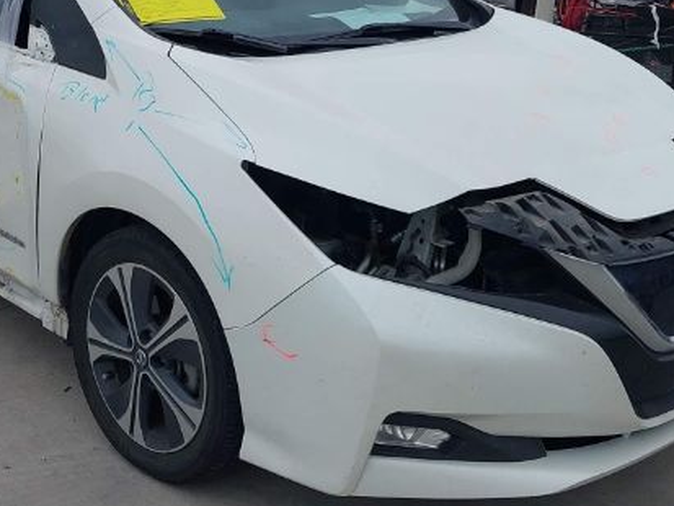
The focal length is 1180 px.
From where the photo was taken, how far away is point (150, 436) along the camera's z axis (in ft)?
10.9

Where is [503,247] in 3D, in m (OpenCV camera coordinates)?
(0.39, -0.02, 2.90)

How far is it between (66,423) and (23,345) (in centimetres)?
63

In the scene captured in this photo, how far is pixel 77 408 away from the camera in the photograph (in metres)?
3.76

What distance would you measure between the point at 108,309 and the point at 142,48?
29.5 inches

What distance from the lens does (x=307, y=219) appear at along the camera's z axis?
286 centimetres

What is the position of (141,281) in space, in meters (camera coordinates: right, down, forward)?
(-0.53, 0.08, 3.18)

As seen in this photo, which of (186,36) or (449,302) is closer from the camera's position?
(449,302)

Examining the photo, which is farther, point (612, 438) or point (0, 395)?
point (0, 395)

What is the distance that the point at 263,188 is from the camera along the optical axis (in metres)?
2.85

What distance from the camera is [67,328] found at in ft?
11.6

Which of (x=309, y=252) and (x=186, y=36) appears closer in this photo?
(x=309, y=252)

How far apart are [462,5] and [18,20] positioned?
5.23 feet

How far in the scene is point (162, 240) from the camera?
3.09 meters

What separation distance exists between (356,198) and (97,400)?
1.16 meters

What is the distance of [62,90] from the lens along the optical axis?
11.0 ft

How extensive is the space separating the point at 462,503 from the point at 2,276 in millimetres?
1619

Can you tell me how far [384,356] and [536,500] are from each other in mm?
907

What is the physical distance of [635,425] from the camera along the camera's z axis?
2.94 meters

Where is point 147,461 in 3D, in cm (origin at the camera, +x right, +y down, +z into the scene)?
(-53, 58, 332)

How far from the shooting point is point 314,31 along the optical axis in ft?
11.9
